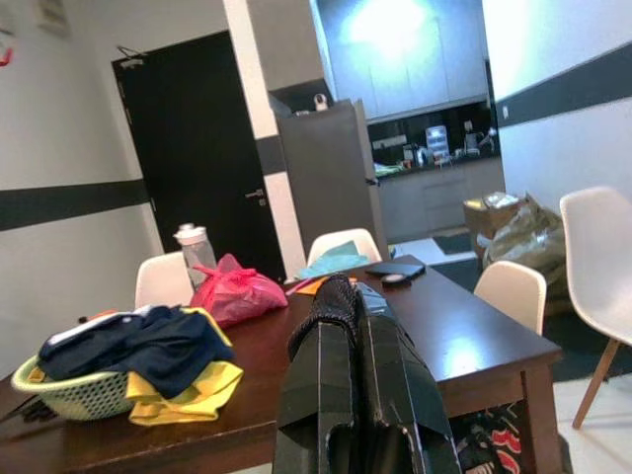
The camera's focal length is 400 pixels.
Input: closest to cam between pixel (401, 282) and pixel (570, 252)?
Output: Pixel (401, 282) is in front.
Input: Camera-wise, pixel (460, 371) or pixel (130, 321), which is closer?
Output: Pixel (460, 371).
Input: What's the distance from my viewpoint to pixel (223, 395)? Round it.
Output: Estimated at 58 centimeters.
Input: Distance between pixel (460, 371) and pixel (408, 351) please
Round it.
Output: Estimated: 50 centimeters.
Input: Is pixel (151, 349) more distant from the camera than 27 centimeters? (yes/no)
Output: yes
Input: How far away does pixel (408, 351) sit from the point where this was shot? Round it.
Output: Around 8 centimeters.
